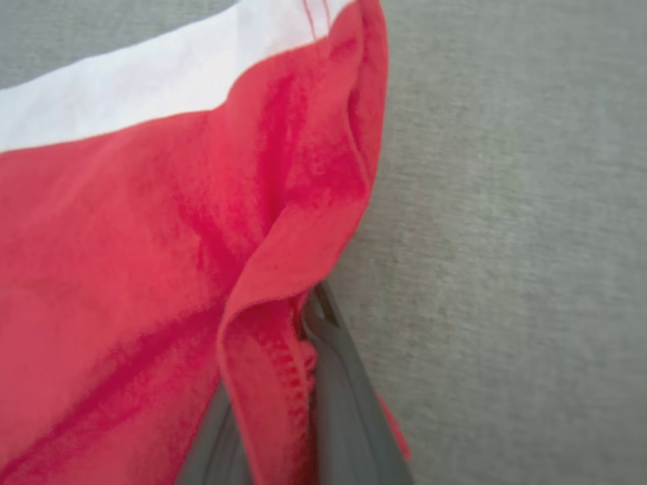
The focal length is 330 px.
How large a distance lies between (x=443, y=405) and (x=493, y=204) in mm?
62

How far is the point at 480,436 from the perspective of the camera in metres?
0.086

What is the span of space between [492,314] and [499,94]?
7.4 cm

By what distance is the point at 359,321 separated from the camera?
0.097 metres

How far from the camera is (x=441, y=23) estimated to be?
127mm

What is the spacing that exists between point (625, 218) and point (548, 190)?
0.024 meters

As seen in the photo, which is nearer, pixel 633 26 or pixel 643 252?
pixel 643 252

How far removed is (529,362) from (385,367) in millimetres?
40

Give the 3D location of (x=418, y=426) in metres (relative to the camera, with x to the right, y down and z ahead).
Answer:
(0.027, 0.051, 0.088)

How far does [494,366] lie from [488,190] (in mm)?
53

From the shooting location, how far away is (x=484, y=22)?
12.6cm

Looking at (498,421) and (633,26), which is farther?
(633,26)

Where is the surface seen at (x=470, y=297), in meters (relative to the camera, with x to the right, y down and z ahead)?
(0.043, 0.016, 0.096)

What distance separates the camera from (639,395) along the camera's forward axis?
0.086 m

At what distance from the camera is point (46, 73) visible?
136mm

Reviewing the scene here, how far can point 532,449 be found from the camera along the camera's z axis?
0.085 m

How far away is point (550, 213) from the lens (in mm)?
101

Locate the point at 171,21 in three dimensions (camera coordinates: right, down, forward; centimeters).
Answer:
(-6.4, -9.3, 13.9)

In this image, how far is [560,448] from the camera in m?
0.084

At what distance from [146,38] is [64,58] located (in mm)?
38
